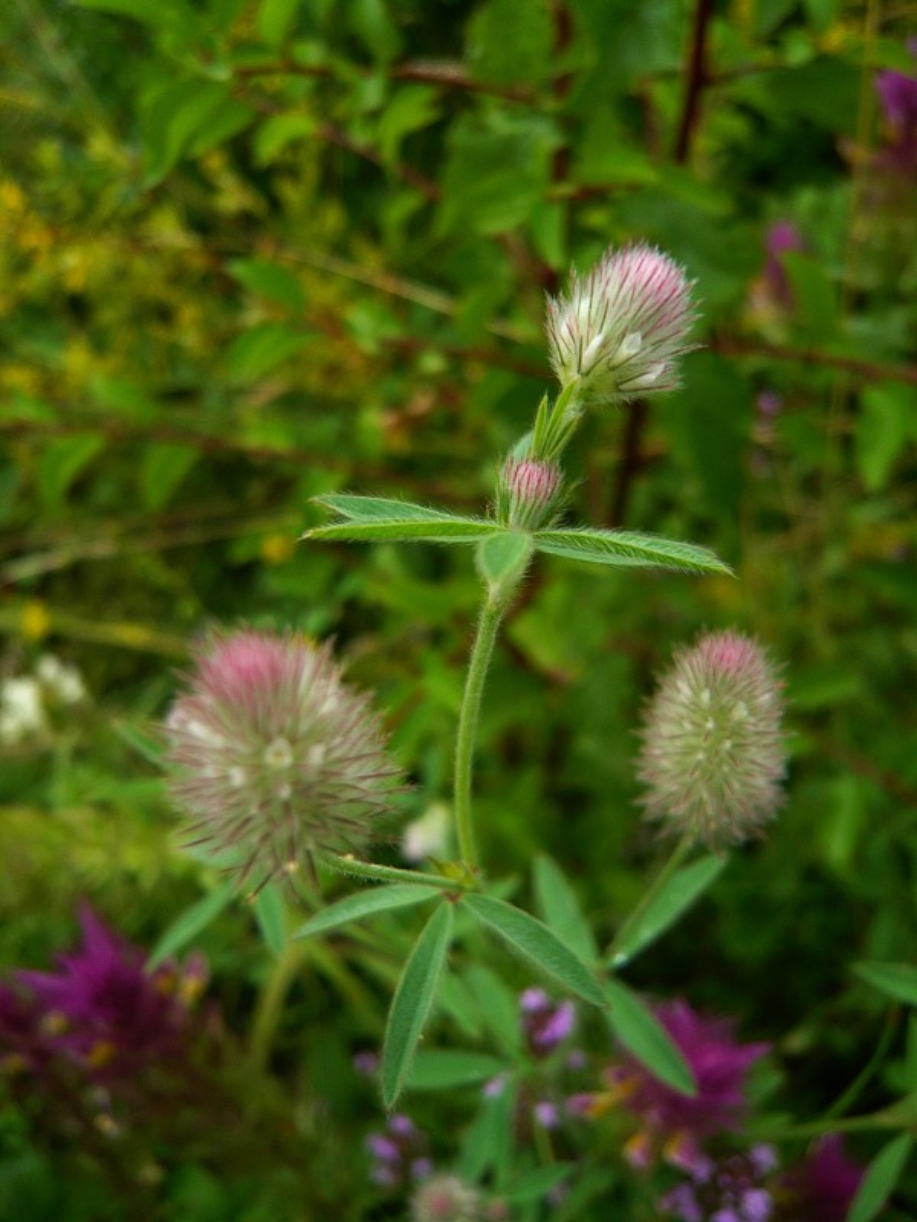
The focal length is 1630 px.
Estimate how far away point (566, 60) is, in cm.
20.3
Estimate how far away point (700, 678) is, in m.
0.14
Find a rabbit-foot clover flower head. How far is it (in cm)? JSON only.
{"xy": [275, 752], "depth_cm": 13.2}
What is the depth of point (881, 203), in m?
0.24
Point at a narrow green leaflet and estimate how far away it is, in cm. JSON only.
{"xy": [414, 1001], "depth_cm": 13.7}
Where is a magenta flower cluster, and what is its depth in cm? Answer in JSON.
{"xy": [677, 1109], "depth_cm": 17.8}
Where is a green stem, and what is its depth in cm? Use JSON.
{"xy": [471, 724], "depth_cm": 13.4}
